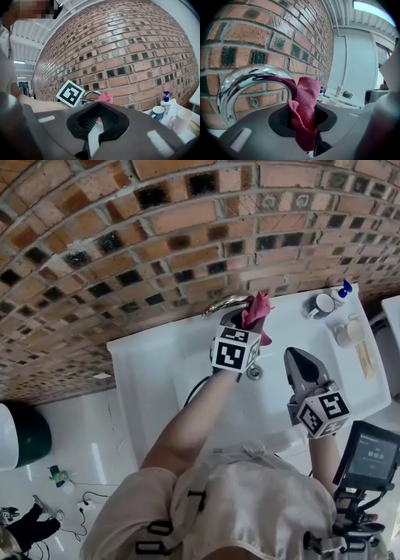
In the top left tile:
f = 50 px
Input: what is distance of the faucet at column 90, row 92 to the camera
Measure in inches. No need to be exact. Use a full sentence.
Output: The picture puts the faucet at column 90, row 92 at a depth of 10 in.
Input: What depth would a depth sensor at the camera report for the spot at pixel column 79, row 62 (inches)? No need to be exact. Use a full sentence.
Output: Along the camera's viewing axis, the spot at pixel column 79, row 62 is 16 in out.
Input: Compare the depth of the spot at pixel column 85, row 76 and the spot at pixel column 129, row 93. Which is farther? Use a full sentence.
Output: Ranking the spot at pixel column 85, row 76 and the spot at pixel column 129, row 93 by depth, the farther comes out as the spot at pixel column 85, row 76.
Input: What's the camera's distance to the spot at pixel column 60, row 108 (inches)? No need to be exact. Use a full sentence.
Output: Looking through the camera, the spot at pixel column 60, row 108 is about 5 in away.
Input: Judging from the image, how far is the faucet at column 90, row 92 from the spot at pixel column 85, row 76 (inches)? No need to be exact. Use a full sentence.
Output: Measured in 3D, the distance from the faucet at column 90, row 92 to the spot at pixel column 85, row 76 is 6 in.
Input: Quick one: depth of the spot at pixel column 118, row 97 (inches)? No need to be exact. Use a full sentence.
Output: The spot at pixel column 118, row 97 lies at roughly 12 in from the camera.
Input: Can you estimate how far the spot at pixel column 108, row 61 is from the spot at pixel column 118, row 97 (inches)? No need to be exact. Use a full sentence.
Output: The real-world distance between the spot at pixel column 118, row 97 and the spot at pixel column 108, row 61 is approximately 9 in.
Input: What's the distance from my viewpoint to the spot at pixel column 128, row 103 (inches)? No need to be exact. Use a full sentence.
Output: Along the camera's viewing axis, the spot at pixel column 128, row 103 is 11 in out.
